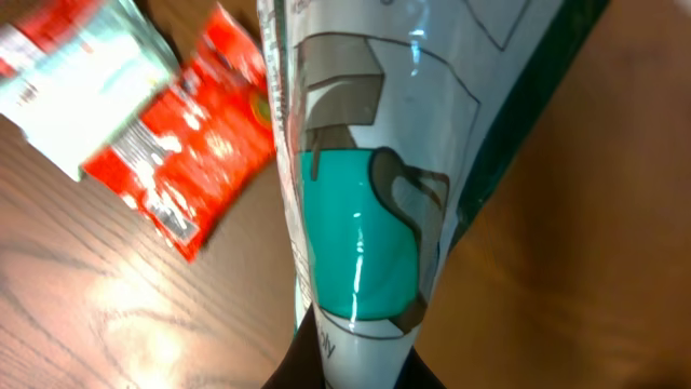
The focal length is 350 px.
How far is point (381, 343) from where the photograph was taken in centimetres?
6.4

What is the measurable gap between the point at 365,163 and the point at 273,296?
268 millimetres

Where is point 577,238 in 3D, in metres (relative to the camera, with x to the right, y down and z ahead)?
(0.232, 0.045, 0.343)

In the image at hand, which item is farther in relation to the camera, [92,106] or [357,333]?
[92,106]

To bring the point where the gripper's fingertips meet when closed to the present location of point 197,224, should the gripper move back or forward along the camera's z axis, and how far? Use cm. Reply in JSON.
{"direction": "forward", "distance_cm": 17.3}

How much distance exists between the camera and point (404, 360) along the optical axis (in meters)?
0.062

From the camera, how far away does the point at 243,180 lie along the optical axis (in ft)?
0.897

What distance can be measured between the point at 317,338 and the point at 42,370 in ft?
1.109

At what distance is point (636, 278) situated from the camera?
35.4cm

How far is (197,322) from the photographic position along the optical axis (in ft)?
0.972

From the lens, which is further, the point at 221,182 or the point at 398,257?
the point at 221,182

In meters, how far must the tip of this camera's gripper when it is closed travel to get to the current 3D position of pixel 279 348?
0.241

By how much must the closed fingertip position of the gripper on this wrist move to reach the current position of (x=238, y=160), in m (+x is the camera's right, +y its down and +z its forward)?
(-0.080, -0.060, 0.173)

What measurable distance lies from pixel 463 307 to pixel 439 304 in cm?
2.4

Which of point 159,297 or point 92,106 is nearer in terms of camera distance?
point 92,106

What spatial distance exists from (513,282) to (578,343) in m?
0.097

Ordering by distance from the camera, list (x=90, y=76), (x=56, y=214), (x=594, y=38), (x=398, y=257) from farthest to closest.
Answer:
(x=594, y=38)
(x=56, y=214)
(x=90, y=76)
(x=398, y=257)

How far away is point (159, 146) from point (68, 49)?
0.309 feet

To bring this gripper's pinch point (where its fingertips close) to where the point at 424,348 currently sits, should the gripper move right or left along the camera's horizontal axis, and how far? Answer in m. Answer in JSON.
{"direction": "right", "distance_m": 0.077}

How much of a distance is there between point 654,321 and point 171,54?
527 millimetres

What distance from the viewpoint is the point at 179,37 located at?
28.7 cm

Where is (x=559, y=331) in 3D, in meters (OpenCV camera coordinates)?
(0.216, 0.137, 0.344)

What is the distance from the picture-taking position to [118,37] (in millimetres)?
256

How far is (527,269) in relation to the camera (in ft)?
1.104

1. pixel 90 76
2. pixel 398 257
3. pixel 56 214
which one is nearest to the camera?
pixel 398 257

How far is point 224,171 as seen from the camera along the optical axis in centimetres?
26.7

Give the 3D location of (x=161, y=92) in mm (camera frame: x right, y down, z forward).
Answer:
(-138, -76, 265)
